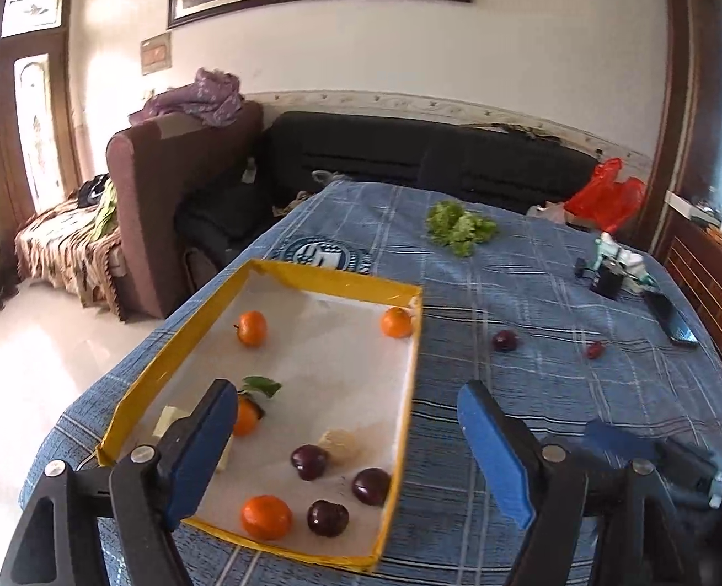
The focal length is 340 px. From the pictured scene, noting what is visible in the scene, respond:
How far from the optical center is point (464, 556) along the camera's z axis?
0.183m

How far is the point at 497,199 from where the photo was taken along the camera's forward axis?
1.428 metres

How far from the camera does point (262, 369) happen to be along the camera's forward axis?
322 mm

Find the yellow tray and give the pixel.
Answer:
[408, 378]

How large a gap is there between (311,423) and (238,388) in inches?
3.16

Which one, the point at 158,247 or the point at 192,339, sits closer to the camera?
the point at 192,339

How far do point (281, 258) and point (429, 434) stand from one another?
1.089ft

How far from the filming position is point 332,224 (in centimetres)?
60.3

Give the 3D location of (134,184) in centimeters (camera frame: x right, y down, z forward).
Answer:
(-83.9, -40.7, 101.5)

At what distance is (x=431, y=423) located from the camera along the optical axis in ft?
0.943

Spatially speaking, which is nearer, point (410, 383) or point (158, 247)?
point (410, 383)

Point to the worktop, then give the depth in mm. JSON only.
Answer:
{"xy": [543, 417], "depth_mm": 290}

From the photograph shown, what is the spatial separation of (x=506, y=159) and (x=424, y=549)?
1589 millimetres

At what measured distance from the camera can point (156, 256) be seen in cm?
124.3

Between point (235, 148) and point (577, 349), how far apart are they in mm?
1612

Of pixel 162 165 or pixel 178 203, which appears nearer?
pixel 162 165

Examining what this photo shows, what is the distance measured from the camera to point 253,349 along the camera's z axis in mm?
341

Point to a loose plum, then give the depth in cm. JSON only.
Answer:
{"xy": [505, 341], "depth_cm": 36.1}

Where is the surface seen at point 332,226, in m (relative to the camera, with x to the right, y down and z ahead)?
(-0.051, -0.119, 0.598)

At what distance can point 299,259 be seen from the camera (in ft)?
1.644
